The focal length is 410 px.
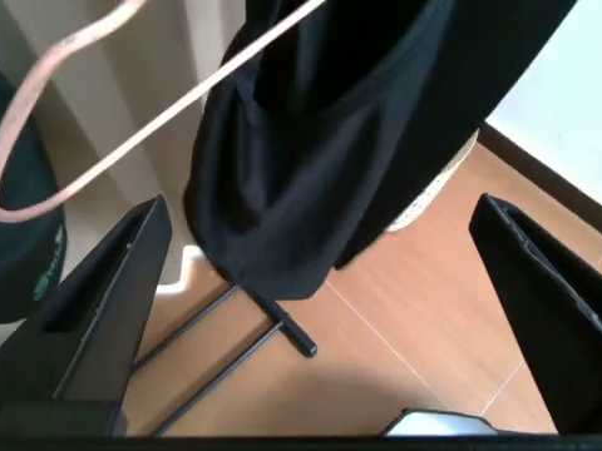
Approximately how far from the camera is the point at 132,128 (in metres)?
0.638

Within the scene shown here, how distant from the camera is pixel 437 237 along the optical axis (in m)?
1.301

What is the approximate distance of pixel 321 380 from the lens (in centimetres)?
105.3

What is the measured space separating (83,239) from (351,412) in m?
0.738

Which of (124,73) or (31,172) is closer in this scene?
(31,172)

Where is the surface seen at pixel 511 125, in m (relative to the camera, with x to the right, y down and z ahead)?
(0.751, -0.358, 1.472)

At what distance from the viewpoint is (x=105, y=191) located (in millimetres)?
716

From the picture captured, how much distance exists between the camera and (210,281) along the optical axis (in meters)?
1.181

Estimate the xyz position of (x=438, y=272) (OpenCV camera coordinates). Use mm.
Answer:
(411, 141, 1235)

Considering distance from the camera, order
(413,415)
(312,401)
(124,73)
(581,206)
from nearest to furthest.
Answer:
1. (124,73)
2. (413,415)
3. (312,401)
4. (581,206)

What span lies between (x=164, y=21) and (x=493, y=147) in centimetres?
132.9

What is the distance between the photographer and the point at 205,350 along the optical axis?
3.513 ft

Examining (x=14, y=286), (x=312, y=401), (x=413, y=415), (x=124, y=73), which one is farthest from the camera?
(x=312, y=401)

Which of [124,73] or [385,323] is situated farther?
[385,323]

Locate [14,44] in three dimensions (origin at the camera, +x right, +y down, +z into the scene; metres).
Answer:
(-0.316, -0.200, 0.442)

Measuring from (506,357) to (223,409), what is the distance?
0.755 m

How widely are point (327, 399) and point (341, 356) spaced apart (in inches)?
4.49

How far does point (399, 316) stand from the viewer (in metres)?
1.155

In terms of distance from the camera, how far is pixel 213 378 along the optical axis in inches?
40.54

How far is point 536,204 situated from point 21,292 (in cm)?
146.0

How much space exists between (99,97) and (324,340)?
0.810 meters

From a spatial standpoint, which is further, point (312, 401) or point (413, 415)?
point (312, 401)

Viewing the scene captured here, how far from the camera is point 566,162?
53.58 inches
